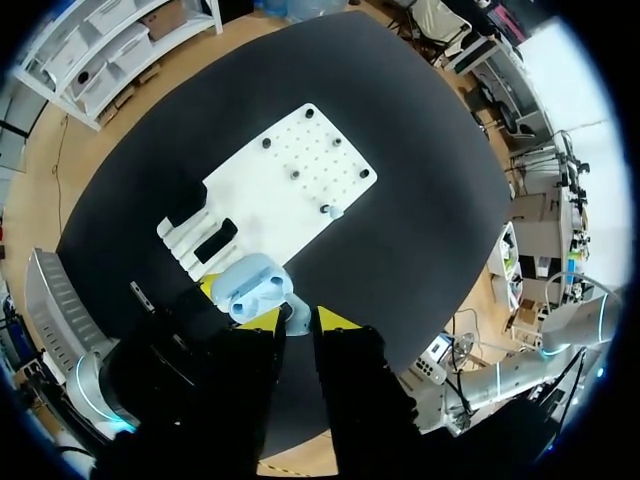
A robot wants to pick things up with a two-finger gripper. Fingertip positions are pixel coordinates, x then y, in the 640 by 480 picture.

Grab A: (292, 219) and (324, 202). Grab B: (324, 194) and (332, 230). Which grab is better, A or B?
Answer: B

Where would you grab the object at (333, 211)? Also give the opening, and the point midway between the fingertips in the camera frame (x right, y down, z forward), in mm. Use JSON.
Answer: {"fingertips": [[317, 220], [339, 203]], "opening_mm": 37, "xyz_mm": [28, -29, 277]}

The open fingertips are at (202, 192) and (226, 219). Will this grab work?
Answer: No

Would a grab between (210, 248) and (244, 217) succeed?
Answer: No

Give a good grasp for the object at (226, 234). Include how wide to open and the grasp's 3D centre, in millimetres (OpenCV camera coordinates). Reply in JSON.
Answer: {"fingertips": [[208, 228], [229, 254]], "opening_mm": 43, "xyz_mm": [-112, 10, 253]}

